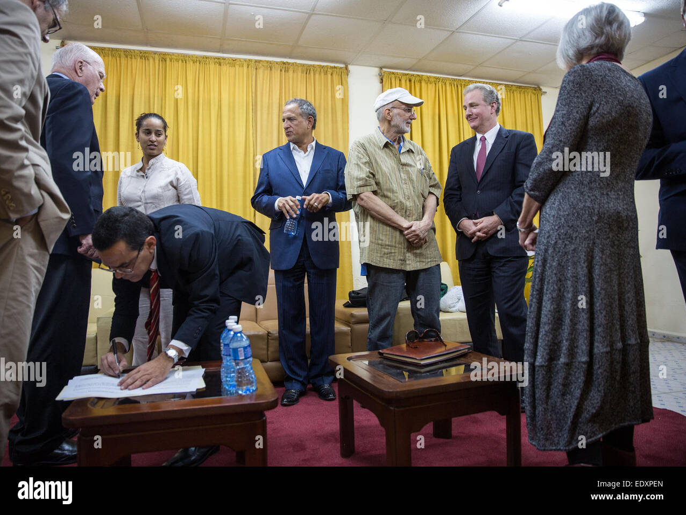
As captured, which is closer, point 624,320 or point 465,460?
point 624,320

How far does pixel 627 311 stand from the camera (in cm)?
121

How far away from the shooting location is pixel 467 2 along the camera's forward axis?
134 inches

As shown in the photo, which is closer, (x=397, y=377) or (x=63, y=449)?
(x=397, y=377)

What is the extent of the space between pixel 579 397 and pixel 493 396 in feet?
0.83

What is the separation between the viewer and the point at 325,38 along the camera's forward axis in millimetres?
3872

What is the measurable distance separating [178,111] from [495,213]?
2.94 m

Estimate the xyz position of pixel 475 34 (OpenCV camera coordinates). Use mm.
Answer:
(1109, -1865, 3893)

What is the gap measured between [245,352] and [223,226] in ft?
2.10

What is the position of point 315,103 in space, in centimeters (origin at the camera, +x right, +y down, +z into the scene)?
(-25, -141, 425)

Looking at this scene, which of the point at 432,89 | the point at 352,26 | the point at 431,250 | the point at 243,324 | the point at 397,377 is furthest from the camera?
the point at 432,89

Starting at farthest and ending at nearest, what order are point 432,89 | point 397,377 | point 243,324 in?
point 432,89 > point 243,324 > point 397,377

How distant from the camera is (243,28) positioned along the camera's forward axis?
3.67 metres

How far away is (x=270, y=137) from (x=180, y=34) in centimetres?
106

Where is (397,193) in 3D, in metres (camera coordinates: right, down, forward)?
(0.27, -0.32, 2.30)

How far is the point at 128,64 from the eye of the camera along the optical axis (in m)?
3.83

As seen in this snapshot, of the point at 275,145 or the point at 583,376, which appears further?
the point at 275,145

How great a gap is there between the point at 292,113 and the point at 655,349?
3.57 meters

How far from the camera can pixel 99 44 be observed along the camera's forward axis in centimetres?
383

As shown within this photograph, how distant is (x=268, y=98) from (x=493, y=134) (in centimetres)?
244

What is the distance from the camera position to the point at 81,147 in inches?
63.6

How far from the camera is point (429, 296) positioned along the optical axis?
88.5 inches

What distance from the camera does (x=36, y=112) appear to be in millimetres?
1133
